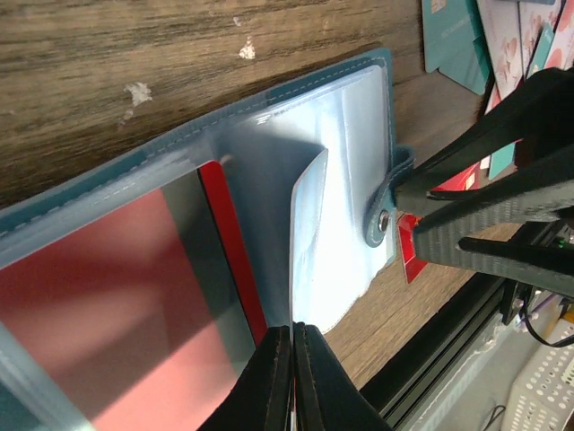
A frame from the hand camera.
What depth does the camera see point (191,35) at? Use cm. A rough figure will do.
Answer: 9 cm
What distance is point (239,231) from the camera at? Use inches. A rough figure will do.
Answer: 4 in
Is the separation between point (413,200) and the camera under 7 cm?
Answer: no
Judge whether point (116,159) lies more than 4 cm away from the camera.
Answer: yes
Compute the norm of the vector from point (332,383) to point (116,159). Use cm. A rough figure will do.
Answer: 7 cm
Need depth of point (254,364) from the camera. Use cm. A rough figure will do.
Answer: 7 cm
